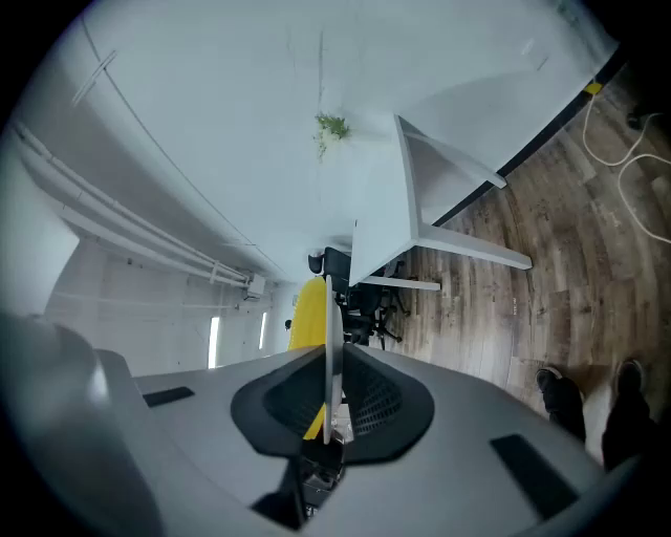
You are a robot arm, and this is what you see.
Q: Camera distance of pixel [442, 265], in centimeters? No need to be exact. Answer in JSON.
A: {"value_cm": 123}
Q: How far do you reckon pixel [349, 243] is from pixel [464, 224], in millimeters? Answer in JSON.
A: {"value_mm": 1310}
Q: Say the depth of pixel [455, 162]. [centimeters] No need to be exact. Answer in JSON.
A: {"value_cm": 65}
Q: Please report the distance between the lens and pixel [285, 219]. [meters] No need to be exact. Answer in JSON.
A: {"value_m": 1.57}
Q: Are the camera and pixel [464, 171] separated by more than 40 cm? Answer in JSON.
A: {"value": true}
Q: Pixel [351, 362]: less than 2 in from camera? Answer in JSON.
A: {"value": false}
